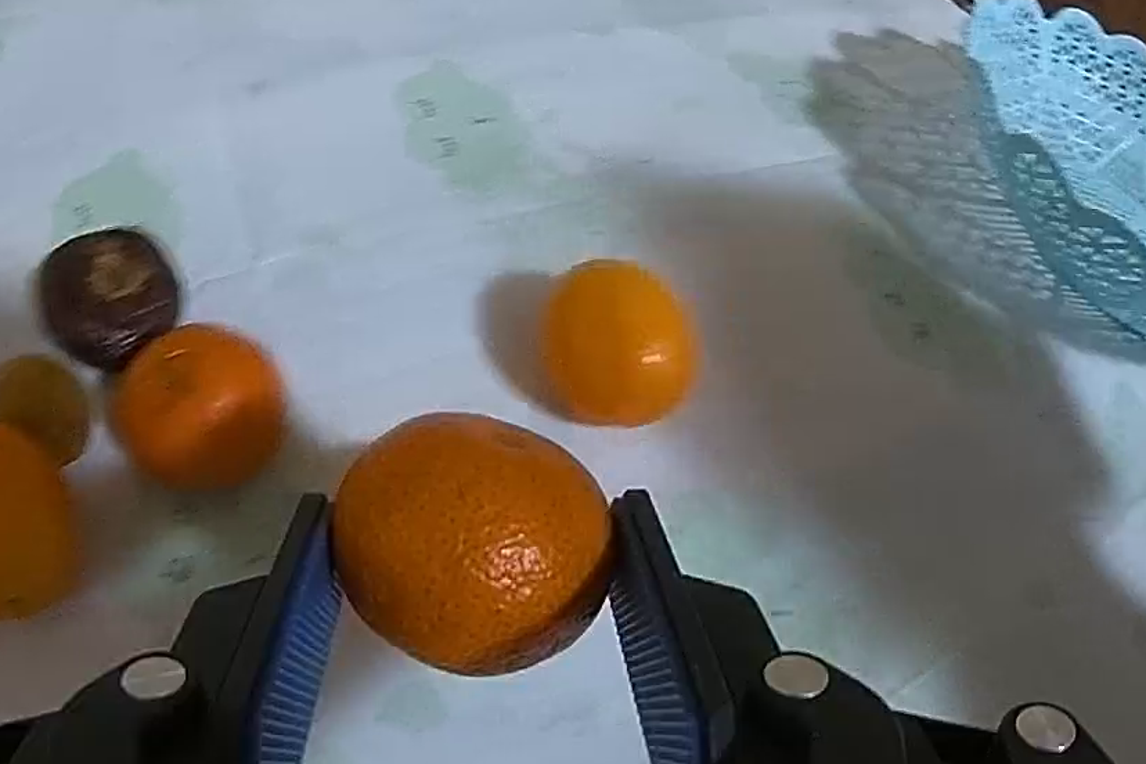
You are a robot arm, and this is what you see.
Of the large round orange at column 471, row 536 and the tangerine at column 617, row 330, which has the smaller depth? The large round orange.
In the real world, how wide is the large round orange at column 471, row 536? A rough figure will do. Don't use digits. Four centimetres.
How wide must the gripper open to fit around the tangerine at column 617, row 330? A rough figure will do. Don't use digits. Four centimetres.
